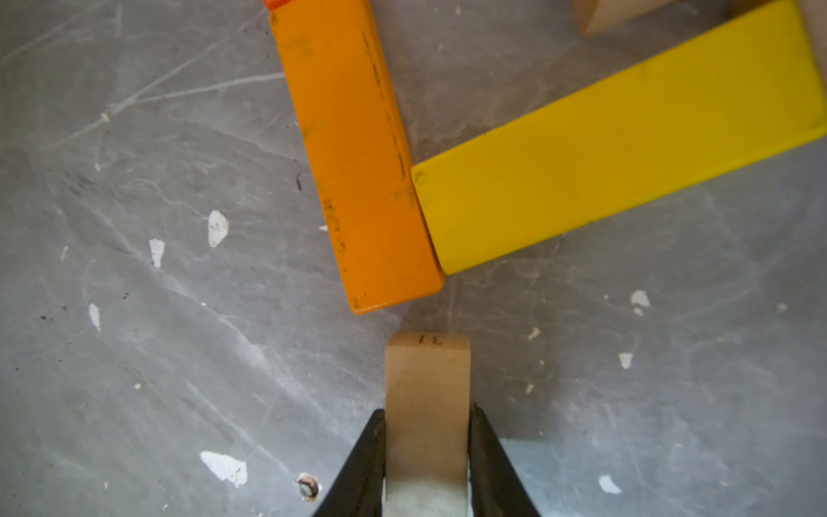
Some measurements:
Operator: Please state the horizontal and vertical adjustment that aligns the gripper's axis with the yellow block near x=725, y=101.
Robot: 2.7 in to the right; 3.5 in up.
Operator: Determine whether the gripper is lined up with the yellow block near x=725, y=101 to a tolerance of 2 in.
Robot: No.
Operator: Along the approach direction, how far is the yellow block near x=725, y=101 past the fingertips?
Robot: 0.5 in.
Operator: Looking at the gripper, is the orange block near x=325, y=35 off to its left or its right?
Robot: Left.
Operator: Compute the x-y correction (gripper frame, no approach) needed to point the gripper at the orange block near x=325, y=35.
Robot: 1.1 in to the left; 4.1 in up.
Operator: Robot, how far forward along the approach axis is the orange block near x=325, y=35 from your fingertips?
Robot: 1.5 in.
